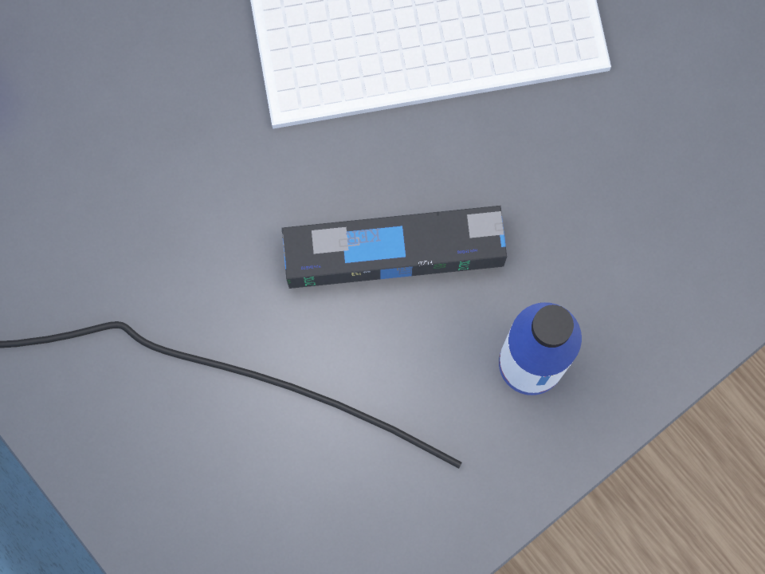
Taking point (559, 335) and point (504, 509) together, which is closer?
point (559, 335)

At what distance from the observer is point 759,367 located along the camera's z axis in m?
2.26

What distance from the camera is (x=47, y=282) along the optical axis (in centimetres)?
131.9

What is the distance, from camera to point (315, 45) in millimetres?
1345

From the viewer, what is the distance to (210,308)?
1.31m

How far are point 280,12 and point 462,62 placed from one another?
0.17m

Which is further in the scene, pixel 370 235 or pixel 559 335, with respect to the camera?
pixel 370 235

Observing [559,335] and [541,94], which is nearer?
[559,335]

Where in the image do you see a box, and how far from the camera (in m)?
[394, 246], 1.285 m

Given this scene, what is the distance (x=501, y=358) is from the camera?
4.167ft

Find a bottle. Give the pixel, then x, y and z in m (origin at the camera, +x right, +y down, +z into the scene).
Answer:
[539, 348], at (0.118, 0.046, 1.152)

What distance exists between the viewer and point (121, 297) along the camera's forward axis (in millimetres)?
1316

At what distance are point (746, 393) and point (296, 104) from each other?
1142 mm

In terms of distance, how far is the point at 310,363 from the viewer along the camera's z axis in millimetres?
1304

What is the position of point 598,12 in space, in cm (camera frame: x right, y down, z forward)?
(19.0, -24.2, 135.5)

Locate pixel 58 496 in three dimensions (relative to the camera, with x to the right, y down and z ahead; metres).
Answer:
(-0.270, 0.174, 1.281)

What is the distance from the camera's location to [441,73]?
133.9 cm

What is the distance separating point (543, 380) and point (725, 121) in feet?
1.01

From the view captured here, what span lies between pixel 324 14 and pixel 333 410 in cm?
34.8
